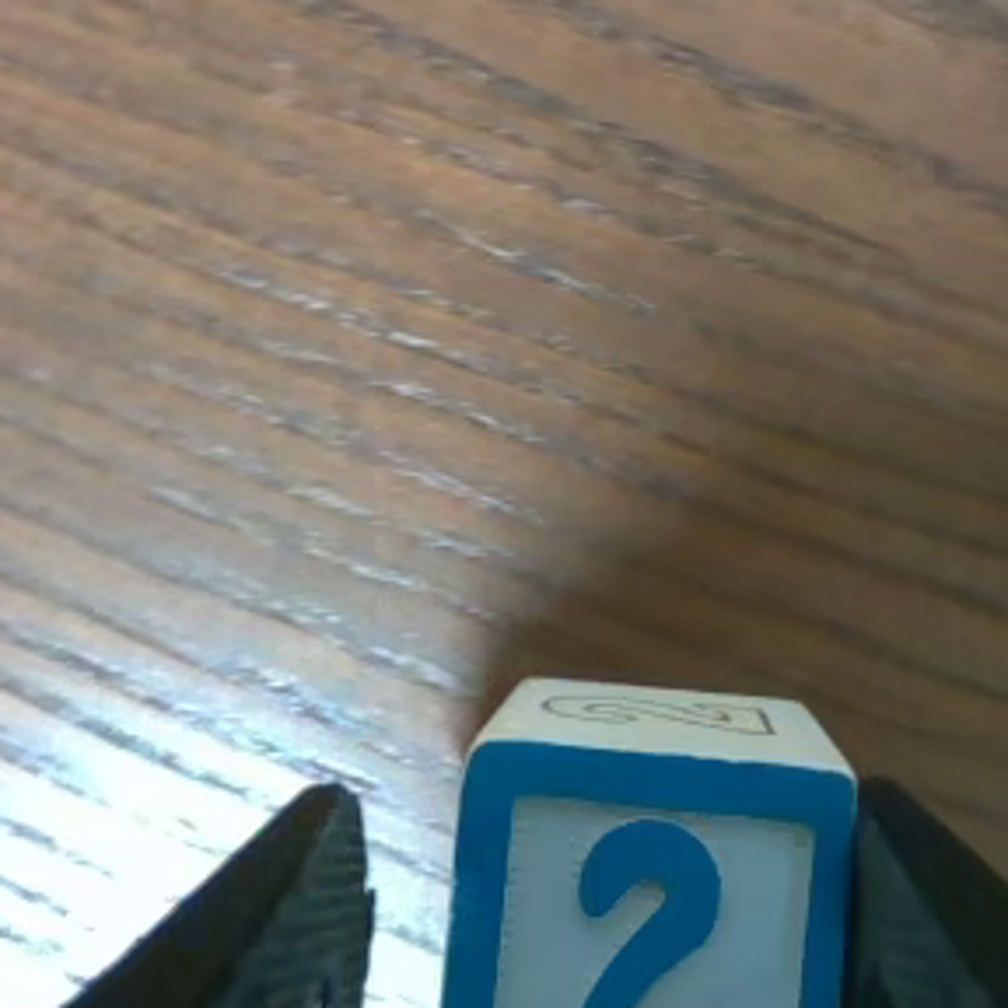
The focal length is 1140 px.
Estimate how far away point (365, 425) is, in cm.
11.8
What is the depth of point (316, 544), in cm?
11.8
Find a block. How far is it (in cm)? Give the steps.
Location: (656, 803)
Endpoints: (455, 879), (846, 912)
Apparent size = √((846 − 455)² + (912 − 879)²) = 392 px
Actual size ≈ 2.9 cm
Distance = focal length × actual size ÷ apparent size = 1140 × 2.9 ÷ 392 = 8.4 cm
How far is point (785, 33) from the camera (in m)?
0.118
